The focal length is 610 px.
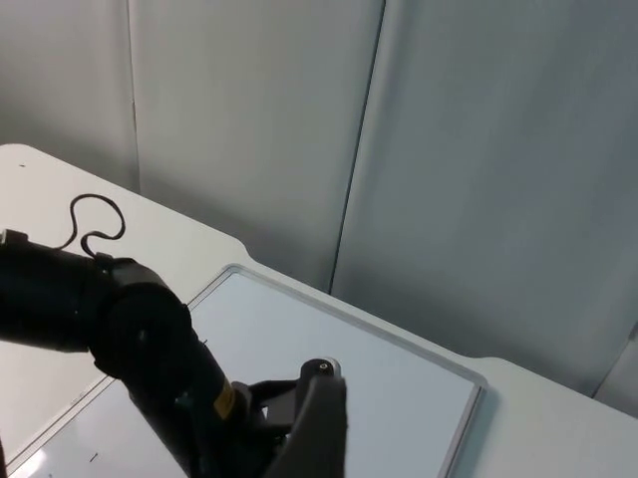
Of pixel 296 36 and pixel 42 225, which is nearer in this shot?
pixel 296 36

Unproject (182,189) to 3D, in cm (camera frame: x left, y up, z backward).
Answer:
(22.4, 11.1, -101.0)

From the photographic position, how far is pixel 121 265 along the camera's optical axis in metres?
0.348

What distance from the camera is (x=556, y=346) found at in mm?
803

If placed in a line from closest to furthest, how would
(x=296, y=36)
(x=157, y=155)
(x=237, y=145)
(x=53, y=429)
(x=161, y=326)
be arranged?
(x=161, y=326), (x=53, y=429), (x=296, y=36), (x=237, y=145), (x=157, y=155)

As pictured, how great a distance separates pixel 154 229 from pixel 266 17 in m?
0.359

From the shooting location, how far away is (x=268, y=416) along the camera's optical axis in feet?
1.366

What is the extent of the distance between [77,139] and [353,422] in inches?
28.42

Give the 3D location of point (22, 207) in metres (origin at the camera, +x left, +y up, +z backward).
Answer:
(0.449, 0.074, -0.932)

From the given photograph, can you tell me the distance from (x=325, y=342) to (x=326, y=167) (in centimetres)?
24.1

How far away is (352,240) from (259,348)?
0.727 ft

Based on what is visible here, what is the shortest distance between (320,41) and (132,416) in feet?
1.611

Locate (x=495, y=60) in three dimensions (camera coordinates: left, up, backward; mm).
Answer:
(-190, 210, -655)

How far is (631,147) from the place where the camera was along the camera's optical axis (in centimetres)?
63.2

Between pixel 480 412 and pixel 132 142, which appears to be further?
pixel 132 142

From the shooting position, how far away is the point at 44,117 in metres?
1.086

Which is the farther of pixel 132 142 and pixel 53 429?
pixel 132 142

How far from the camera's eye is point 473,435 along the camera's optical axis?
0.706 meters

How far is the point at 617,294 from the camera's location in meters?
0.724

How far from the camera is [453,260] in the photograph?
813 mm

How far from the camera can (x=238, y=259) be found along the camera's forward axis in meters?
0.902

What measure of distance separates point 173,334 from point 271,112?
1.816 ft

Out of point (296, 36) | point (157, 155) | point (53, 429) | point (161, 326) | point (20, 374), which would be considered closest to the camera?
point (161, 326)
